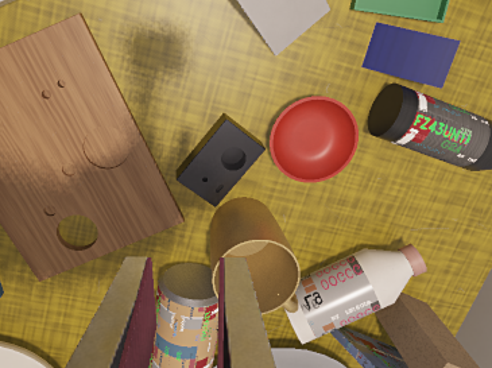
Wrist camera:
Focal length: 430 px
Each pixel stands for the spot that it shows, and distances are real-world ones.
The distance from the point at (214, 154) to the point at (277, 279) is 12.8 centimetres.
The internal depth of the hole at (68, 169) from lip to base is 0.3 centimetres.
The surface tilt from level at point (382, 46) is 31°.
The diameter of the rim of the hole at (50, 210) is 1.1 centimetres.
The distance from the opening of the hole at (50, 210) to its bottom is 0.4 centimetres.
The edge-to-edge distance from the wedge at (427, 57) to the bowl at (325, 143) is 4.2 centimetres.
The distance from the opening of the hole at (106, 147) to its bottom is 0.4 centimetres.
